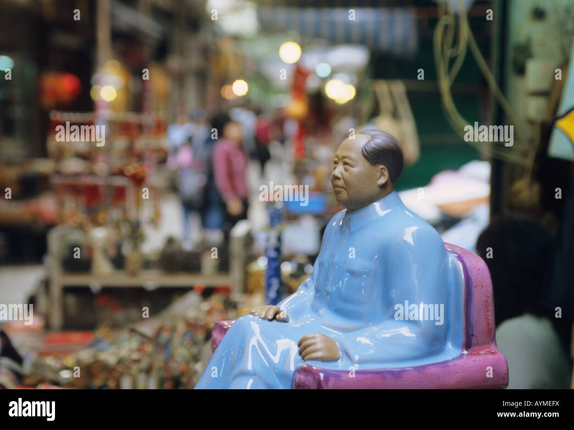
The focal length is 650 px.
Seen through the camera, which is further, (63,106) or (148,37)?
(148,37)

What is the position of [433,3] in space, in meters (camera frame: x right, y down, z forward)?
(1.24, -1.78, 5.49)

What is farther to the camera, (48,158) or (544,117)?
(48,158)

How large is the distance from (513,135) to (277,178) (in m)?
8.21

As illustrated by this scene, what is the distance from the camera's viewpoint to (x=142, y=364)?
144 inches

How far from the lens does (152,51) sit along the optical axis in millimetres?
15305

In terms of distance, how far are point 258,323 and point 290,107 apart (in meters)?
7.96

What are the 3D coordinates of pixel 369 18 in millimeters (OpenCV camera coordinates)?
(818, -1960, 6485)

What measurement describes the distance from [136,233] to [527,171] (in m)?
3.21

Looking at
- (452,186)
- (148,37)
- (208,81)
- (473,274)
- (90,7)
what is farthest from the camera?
(208,81)

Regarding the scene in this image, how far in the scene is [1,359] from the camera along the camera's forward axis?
362 centimetres

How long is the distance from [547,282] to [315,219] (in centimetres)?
459

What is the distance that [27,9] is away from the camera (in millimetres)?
10152

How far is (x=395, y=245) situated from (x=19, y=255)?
781 cm

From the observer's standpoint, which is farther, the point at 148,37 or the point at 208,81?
the point at 208,81

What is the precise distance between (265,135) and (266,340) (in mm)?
7923

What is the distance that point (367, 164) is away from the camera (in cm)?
229

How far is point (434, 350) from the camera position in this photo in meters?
2.23

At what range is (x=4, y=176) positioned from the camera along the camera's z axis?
945 cm

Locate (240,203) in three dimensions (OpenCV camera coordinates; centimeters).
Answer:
(-52, -13, 728)

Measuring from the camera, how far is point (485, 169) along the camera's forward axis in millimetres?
5442

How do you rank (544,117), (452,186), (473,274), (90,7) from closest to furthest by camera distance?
(473,274), (544,117), (452,186), (90,7)

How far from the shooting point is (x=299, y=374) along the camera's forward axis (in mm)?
2108
